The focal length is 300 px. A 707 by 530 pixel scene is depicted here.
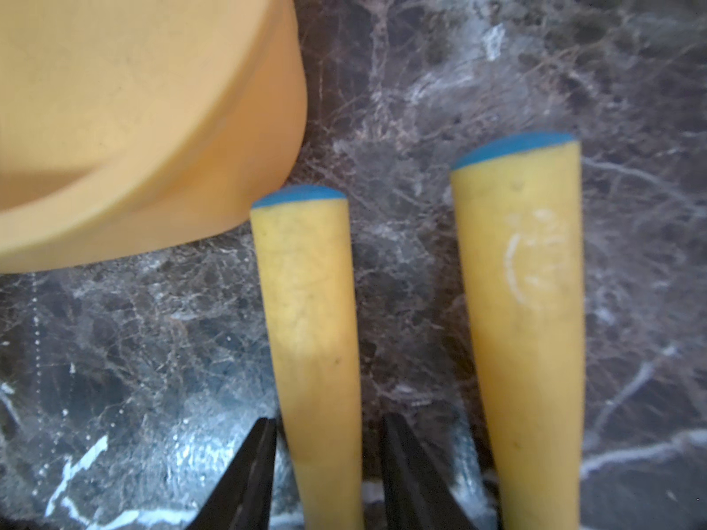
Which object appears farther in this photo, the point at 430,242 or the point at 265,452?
the point at 430,242

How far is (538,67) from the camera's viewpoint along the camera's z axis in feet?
0.35

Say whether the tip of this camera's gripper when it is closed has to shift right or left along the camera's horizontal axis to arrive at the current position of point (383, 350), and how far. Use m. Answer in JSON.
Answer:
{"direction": "right", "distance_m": 0.020}

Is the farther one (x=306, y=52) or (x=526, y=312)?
(x=306, y=52)

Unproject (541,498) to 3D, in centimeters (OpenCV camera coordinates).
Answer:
(4.6, 5.5, 8.0)

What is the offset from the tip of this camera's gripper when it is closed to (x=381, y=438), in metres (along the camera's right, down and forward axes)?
(0.018, 0.000, 0.000)

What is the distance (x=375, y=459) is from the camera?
100mm

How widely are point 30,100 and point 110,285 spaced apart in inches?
3.12

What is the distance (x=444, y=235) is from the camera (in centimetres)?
10.3

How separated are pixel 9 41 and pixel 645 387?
261mm

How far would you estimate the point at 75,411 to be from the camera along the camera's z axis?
104 mm

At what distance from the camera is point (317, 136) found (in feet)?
0.35

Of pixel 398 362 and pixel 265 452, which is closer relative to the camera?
pixel 265 452

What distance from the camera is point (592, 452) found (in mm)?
98

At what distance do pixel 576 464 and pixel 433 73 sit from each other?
0.11 meters

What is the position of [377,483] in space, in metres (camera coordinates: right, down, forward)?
(0.007, 0.068, 0.099)

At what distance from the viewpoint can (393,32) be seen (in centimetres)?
10.7

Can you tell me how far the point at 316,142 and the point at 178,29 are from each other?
6.7 cm

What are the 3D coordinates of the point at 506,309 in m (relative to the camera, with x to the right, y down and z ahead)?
(0.034, 0.010, 0.072)

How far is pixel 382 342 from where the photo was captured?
0.10 m

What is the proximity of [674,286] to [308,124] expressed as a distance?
0.12m

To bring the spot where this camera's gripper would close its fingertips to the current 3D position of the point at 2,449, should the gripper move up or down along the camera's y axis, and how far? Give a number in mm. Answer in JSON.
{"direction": "down", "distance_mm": 18}

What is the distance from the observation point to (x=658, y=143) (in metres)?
0.10

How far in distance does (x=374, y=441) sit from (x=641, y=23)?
0.15 meters

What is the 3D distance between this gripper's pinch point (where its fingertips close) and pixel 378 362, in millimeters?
28
